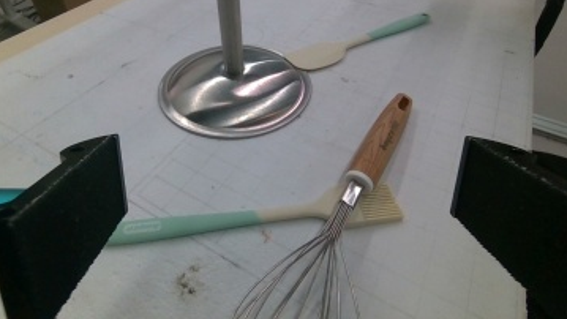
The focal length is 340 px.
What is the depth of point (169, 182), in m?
0.253
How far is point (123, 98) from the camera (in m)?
0.326
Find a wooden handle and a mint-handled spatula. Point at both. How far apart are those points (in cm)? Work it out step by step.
Wooden handle: at (371, 157), depth ≈ 23.8 cm
Mint-handled spatula: at (318, 56), depth ≈ 36.9 cm
Offset across the image ≈ 9.9 cm
Depth offset = 36.9 - 23.8 = 13.1 cm
Straight-line distance = sqrt(offset across the image^2 + depth offset^2) = sqrt(9.9^2 + 13.1^2) = 16.4 cm
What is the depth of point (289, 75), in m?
0.342
